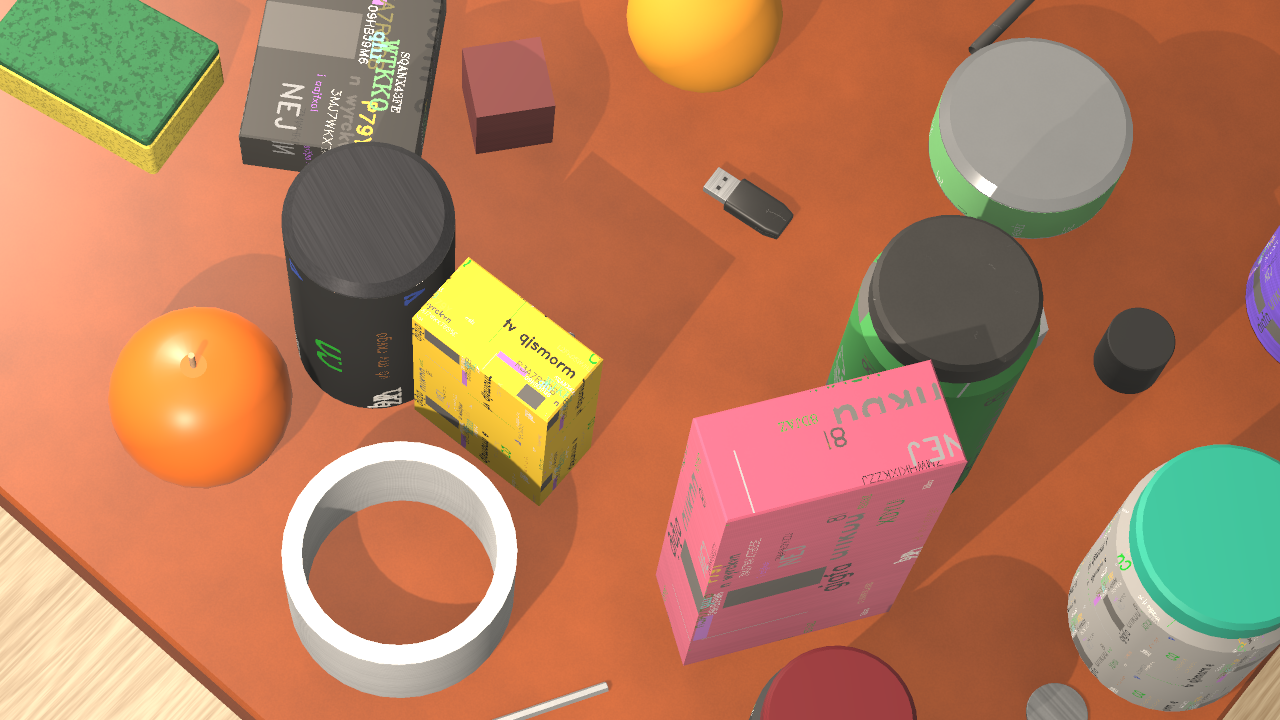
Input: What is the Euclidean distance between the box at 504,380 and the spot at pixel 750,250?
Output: About 0.177 metres.
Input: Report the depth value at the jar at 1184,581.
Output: About 0.976 metres.
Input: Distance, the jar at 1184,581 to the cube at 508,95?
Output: About 0.355 metres.
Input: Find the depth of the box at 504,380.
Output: About 1.003 metres.
